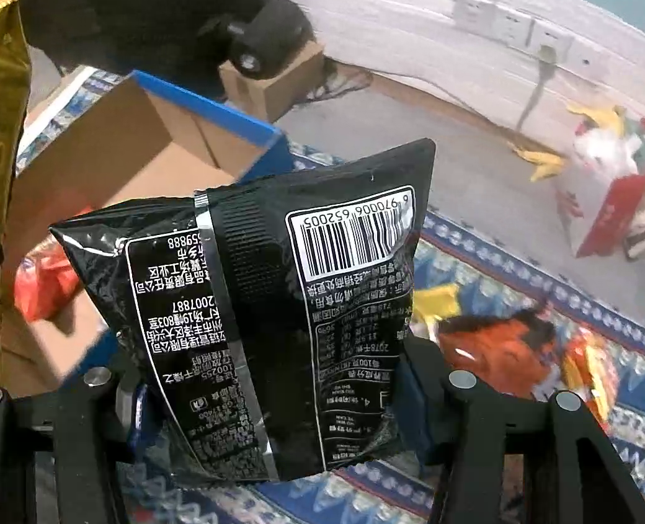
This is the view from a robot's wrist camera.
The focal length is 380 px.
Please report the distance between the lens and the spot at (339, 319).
0.082 m
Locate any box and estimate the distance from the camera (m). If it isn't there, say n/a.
(147, 154), 0.406 m
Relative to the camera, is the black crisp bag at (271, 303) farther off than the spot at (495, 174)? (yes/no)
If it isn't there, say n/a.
no
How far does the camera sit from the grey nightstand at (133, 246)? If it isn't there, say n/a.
n/a
